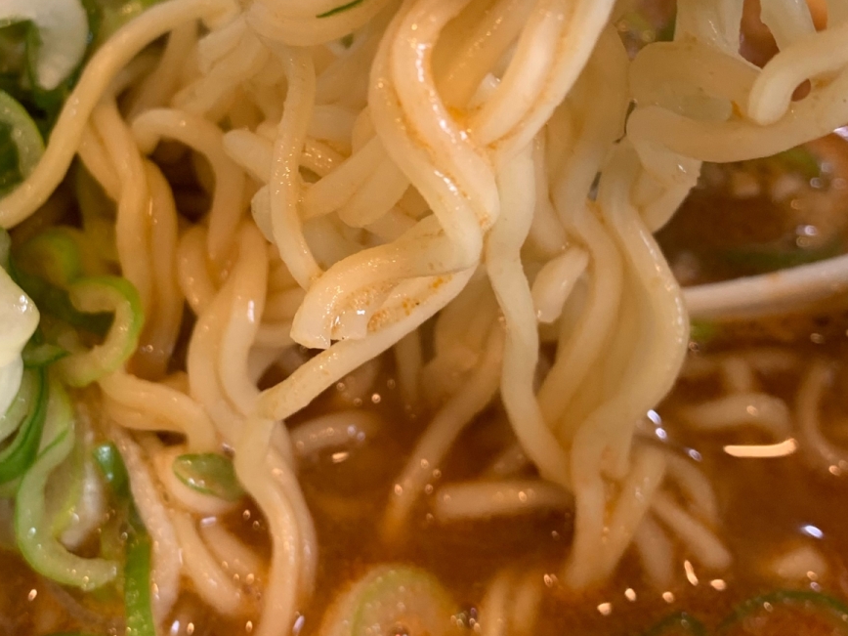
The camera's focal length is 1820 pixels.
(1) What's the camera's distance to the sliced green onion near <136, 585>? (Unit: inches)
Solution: 7.3 in
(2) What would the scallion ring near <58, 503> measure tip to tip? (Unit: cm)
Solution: 2.1 cm
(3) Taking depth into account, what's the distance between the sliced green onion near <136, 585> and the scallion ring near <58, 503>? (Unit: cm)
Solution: 1.2 cm
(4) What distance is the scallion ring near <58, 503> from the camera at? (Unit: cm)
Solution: 19.1 cm
